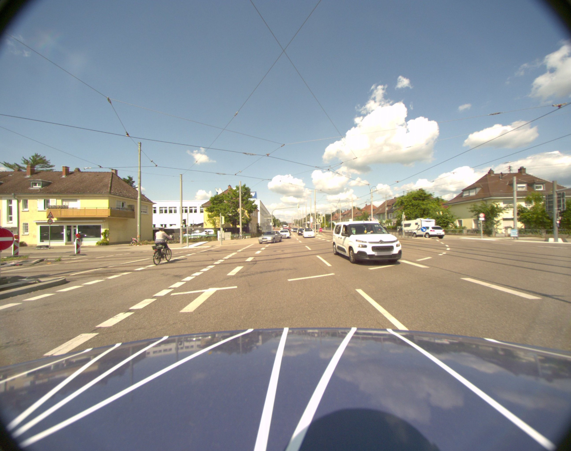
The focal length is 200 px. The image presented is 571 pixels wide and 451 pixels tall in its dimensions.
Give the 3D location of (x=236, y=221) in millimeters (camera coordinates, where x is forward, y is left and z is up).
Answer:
(33149, 8216, 985)

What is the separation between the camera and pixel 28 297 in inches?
201

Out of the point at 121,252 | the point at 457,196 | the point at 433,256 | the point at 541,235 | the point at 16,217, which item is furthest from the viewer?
the point at 457,196

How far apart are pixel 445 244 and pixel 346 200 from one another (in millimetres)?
16145

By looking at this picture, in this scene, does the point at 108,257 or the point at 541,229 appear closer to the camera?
the point at 108,257

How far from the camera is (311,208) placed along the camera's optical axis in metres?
49.8

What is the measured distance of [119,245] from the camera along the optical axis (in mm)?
24477

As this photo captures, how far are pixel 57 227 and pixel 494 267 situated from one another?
131 ft

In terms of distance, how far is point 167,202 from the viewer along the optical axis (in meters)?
59.5

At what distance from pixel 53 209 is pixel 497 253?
136ft

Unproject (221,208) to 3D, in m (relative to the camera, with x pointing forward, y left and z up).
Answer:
(31.04, 10.13, 3.00)

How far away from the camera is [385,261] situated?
8.67 metres

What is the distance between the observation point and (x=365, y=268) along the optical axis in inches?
304

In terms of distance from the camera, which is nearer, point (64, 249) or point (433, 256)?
point (433, 256)

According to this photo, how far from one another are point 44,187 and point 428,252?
138 ft

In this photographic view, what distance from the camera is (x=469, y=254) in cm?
1141

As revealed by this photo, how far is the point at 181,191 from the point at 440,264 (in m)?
25.1

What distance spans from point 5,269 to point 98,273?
621 centimetres

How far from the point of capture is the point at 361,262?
9186 millimetres

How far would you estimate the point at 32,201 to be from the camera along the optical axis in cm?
2440

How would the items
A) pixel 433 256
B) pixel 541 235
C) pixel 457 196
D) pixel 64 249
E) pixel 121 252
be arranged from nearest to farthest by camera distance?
pixel 433 256, pixel 121 252, pixel 64 249, pixel 541 235, pixel 457 196

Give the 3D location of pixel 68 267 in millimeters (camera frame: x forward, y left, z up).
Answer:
(10240, 11152, -2002)

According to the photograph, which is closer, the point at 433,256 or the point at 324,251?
the point at 433,256
